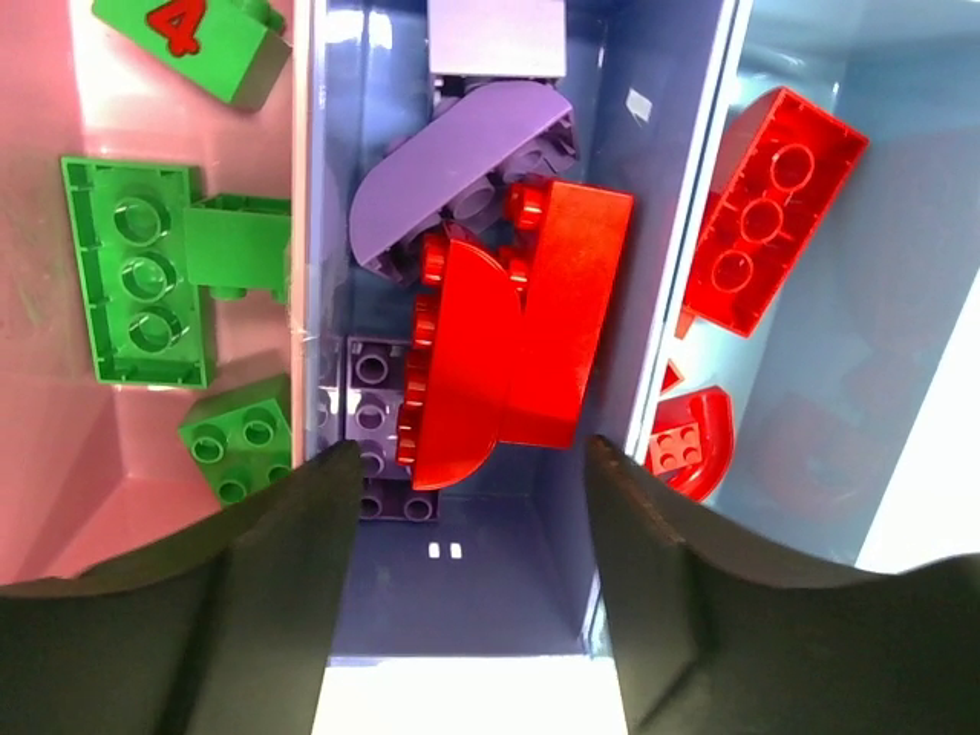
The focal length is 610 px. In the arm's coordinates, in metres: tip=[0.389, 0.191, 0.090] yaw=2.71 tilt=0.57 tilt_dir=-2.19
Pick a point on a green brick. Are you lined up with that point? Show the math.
Green brick: at (150, 336)
Spot straight below the gripper: (470, 441)
Offset right in the picture ≈ -0.090 m
Offset up in the picture ≈ 0.021 m
Picture right, in the arm's axes = (cos(yaw), sin(yaw)) = (cos(2.71), sin(2.71)) = (-0.908, 0.418)
Picture up, in the arm's axes = (-sin(yaw), cos(yaw)) = (-0.418, -0.908)
Move = offset right × picture right + offset up × picture up = -0.090 × (-0.908, 0.418) + 0.021 × (-0.418, -0.908) = (0.073, -0.057) m
New position = tip + move = (0.389, 0.191) + (0.073, -0.057) = (0.462, 0.134) m
Length of the move = √(0.073² + (-0.057)²) = 0.093 m
Lined up (within 0.02 m)? 0.093 ≥ 0.02, so no
